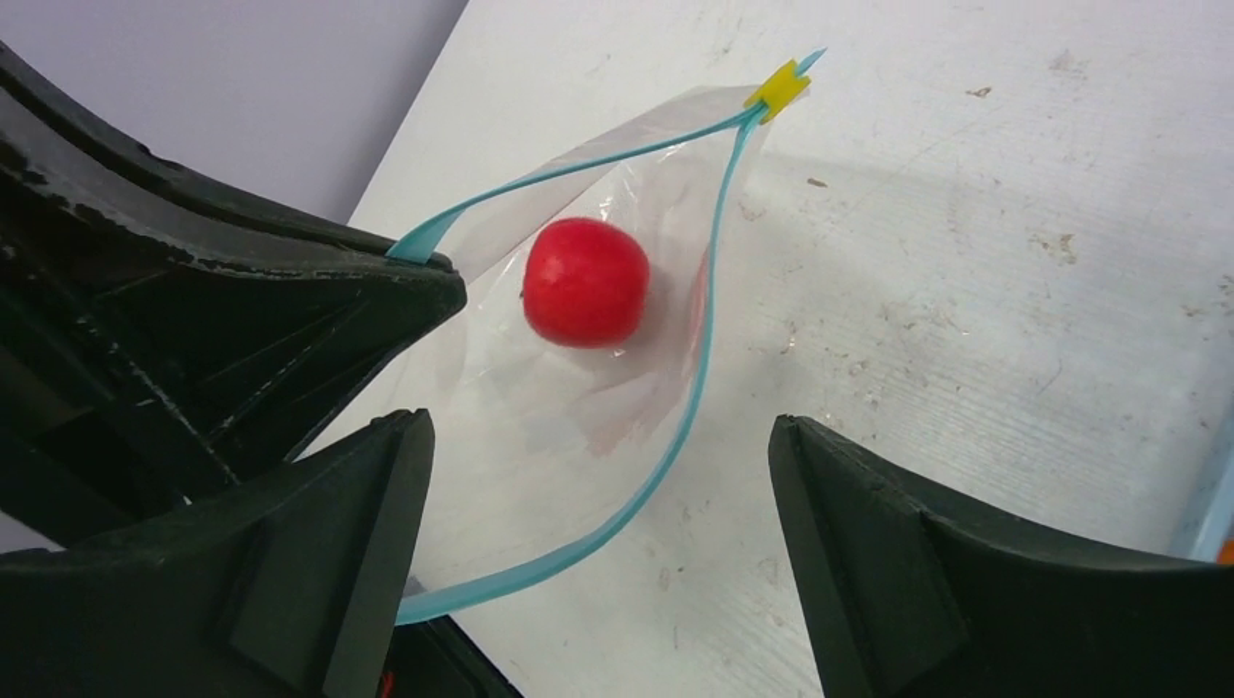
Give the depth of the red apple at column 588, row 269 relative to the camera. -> 0.342 meters
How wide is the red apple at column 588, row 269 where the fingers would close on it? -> 0.068 meters
